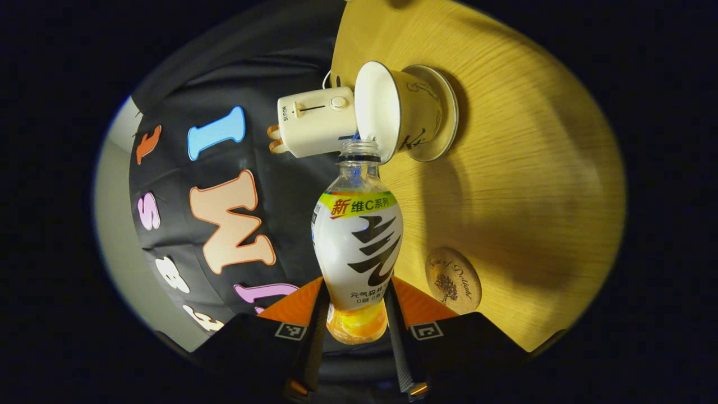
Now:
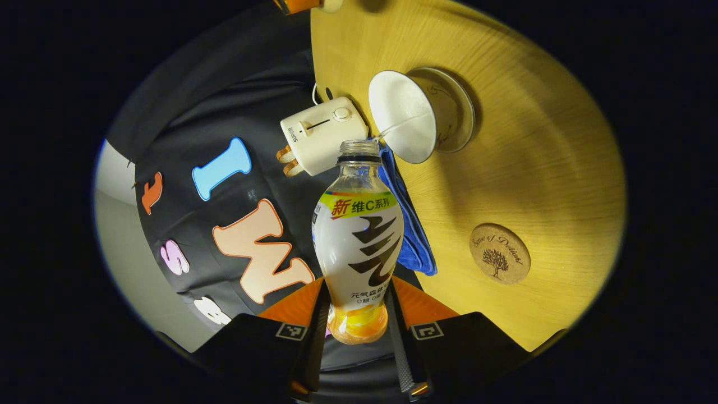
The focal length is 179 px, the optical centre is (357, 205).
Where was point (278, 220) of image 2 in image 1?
[254, 193]
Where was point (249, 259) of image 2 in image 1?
[217, 226]
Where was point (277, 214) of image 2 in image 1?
[255, 186]
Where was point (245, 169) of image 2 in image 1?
[238, 138]
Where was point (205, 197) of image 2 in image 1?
[193, 157]
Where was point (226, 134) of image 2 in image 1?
[231, 101]
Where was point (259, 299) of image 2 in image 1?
[217, 270]
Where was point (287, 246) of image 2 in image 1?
[257, 221]
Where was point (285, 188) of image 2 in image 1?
[268, 164]
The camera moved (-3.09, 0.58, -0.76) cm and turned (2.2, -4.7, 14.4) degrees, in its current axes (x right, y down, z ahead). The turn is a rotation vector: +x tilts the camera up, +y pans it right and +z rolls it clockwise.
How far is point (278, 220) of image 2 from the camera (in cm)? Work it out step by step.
Same point in image 1: (254, 193)
Lens distortion: too large to triangulate
Estimated depth ~ 58.4 cm
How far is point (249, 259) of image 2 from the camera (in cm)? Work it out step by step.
Same point in image 1: (217, 226)
Lens distortion: too large to triangulate
Estimated depth ~ 56.1 cm
